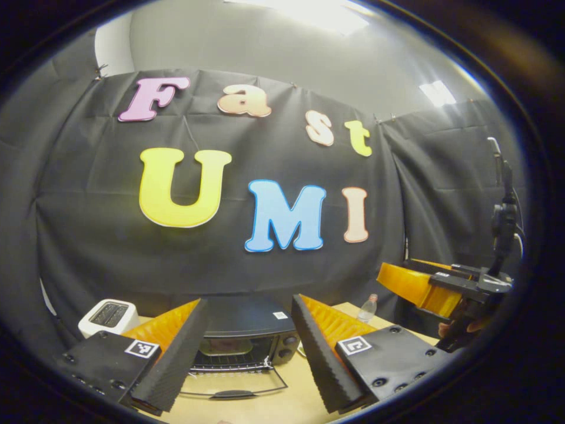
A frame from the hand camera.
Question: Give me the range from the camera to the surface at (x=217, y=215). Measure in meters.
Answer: 0.673 m

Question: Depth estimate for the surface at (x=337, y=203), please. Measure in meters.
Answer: 0.938 m

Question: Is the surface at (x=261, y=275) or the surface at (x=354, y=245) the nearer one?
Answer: the surface at (x=261, y=275)

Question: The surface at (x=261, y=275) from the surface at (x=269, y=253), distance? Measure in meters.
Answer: 0.109 m

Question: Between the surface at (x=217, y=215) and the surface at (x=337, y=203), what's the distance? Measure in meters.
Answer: 0.593 m

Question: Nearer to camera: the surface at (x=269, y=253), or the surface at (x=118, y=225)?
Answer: the surface at (x=118, y=225)

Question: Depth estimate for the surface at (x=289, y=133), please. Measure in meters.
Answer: 0.836 m

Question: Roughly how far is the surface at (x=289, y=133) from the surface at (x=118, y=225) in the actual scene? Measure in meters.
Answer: 0.867 m

